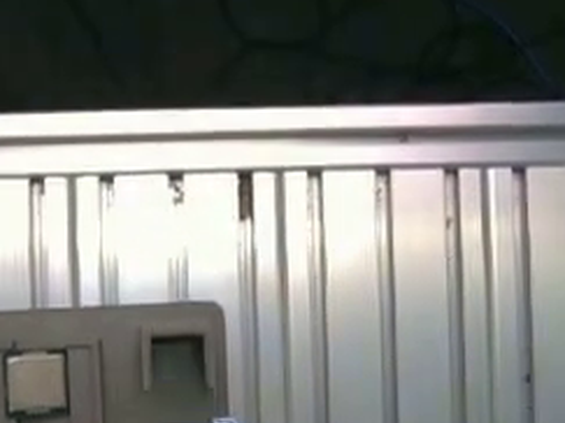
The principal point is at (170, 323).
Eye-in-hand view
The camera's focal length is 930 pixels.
Give three numbers, x, y, z, in mm: the position of the small silver chip relative to the camera, with axes x right, y up, z backward.
Answer: [-73, -31, -511]
